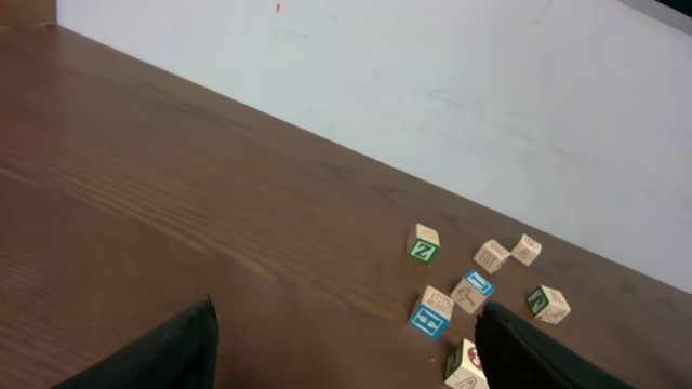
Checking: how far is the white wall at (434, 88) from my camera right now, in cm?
55.3
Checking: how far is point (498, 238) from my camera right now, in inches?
21.8
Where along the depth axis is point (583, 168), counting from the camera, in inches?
22.8
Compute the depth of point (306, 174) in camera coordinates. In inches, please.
19.4
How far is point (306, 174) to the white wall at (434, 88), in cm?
24.7
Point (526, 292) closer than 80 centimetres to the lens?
yes
